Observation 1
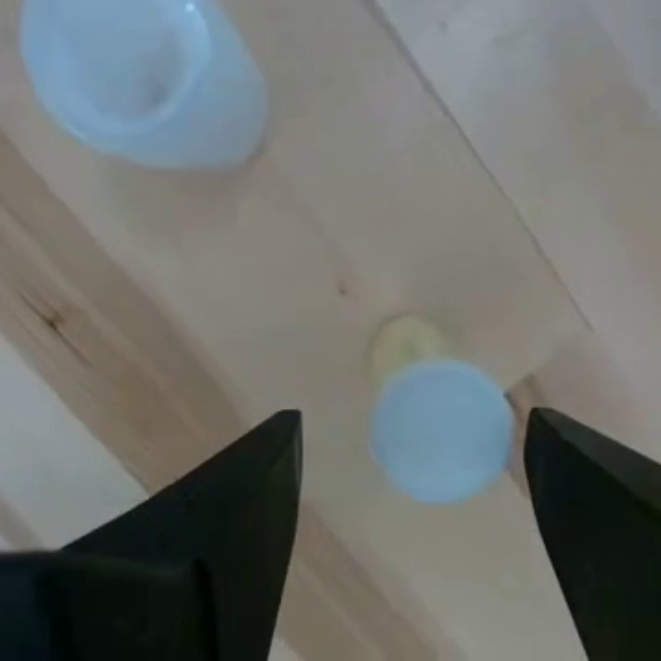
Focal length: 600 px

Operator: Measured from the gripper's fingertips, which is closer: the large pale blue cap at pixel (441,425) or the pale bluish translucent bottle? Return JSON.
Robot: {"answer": "large pale blue cap"}
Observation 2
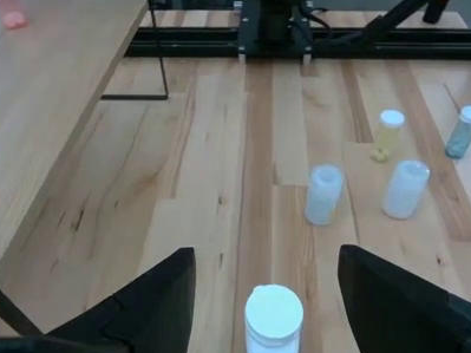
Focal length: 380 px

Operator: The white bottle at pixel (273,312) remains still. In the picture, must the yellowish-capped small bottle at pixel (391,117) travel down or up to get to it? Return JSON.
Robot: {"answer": "down"}
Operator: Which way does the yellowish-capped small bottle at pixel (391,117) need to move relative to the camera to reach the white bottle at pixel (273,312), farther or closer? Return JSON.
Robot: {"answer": "closer"}
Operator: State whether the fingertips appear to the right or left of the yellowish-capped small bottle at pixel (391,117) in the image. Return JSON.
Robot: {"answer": "left"}
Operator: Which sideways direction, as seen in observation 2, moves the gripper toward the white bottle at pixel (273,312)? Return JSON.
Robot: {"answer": "right"}
